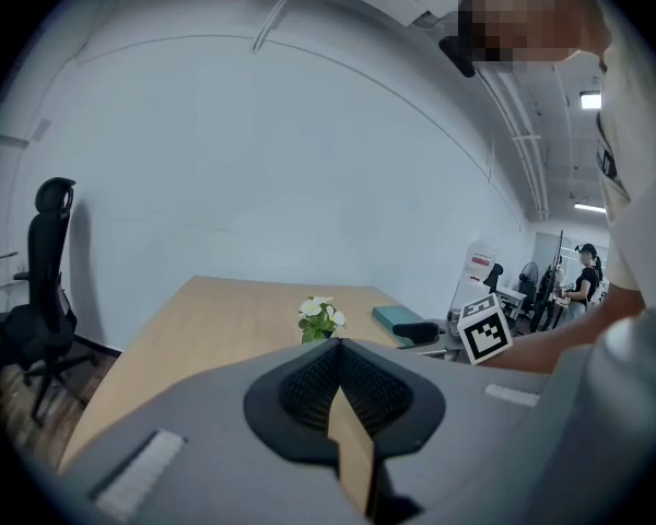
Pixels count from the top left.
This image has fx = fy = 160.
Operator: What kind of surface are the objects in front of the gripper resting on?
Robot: A light wooden table
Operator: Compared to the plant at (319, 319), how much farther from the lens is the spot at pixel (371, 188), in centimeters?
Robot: 55.9 cm
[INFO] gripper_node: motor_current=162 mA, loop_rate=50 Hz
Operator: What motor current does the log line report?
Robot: The log line reports a motor current of 162 mA.
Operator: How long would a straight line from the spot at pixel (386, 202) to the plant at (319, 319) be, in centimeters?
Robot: 87.4 cm
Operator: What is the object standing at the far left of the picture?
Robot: It is a black office chair with a headrest.
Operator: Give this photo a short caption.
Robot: Gripper view of an office workspace
